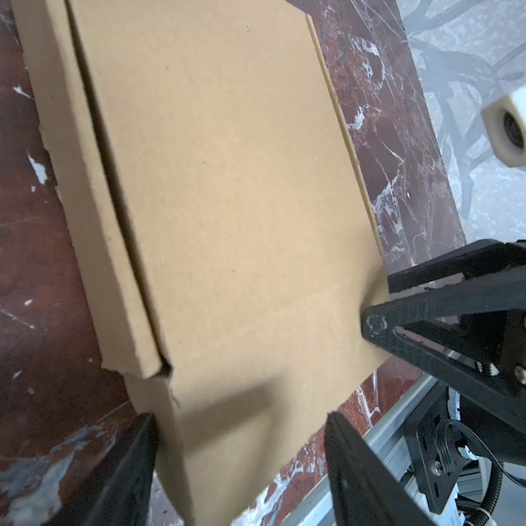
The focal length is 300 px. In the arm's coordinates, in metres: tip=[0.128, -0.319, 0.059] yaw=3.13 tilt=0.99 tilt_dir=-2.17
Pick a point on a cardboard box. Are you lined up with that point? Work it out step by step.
Cardboard box: at (194, 130)
Spot straight below the gripper: (240, 427)
Offset right in the image ~ -0.022 m
Offset up in the image ~ 0.096 m
Image right, in the arm's axes = (cos(yaw), sin(yaw)) = (cos(3.13), sin(3.13)) = (-1.000, 0.012)
Image up, in the arm's axes = (-sin(yaw), cos(yaw)) = (-0.012, -1.000)
Move = offset right * image right + offset up * image up = -0.022 * (-1.000, 0.012) + 0.096 * (-0.012, -1.000) = (0.021, -0.096) m
Goal = tip + move = (0.128, -0.319) + (0.021, -0.096) = (0.149, -0.415) m
Distance to move = sqrt(0.021**2 + (-0.096)**2) = 0.098 m
Lined up (within 0.02 m)? 0.098 >= 0.02, so no
